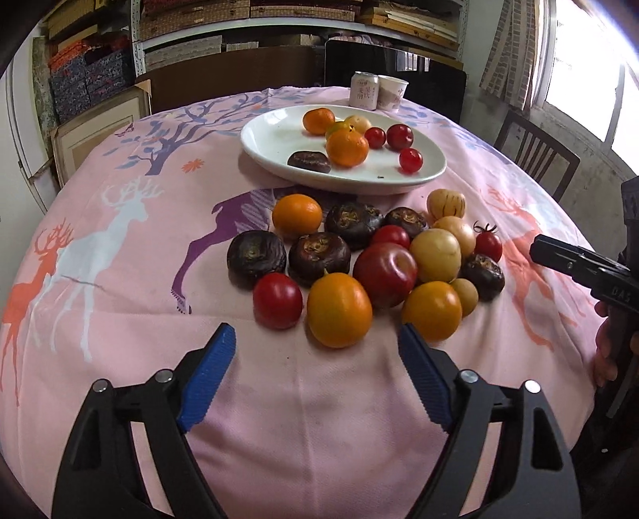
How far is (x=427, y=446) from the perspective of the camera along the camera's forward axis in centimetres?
9.3

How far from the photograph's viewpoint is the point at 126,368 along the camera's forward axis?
0.109m

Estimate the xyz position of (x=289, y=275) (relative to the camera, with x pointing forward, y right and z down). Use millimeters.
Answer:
(168, -18, 8)

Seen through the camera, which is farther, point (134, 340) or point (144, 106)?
point (144, 106)

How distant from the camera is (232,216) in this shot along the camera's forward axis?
21.0 centimetres

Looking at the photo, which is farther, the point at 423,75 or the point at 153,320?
the point at 423,75

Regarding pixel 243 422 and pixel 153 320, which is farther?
pixel 153 320

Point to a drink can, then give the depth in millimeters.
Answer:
[364,91], 434 millimeters

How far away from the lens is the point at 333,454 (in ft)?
0.314

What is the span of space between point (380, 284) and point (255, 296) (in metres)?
0.071

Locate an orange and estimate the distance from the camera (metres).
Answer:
[346,148], 0.235 metres

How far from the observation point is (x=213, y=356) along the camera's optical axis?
90 millimetres

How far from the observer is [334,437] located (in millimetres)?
102

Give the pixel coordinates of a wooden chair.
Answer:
(535, 156)

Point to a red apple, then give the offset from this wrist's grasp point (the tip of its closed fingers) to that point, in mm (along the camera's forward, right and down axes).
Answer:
[385, 274], offset (3, 39, -29)

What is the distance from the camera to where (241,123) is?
0.376 meters

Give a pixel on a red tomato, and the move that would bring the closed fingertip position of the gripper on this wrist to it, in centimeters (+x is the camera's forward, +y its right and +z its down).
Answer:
[278, 300], offset (0.1, -2.0, -1.4)

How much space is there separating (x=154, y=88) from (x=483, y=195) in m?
1.332

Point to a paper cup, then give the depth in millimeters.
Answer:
(392, 92), 439 millimeters

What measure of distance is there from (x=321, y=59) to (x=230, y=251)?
1.253m

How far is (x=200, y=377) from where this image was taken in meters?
0.076

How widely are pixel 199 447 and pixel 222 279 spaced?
112 millimetres

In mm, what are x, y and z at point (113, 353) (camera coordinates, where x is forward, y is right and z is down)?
(112, -133, 60)
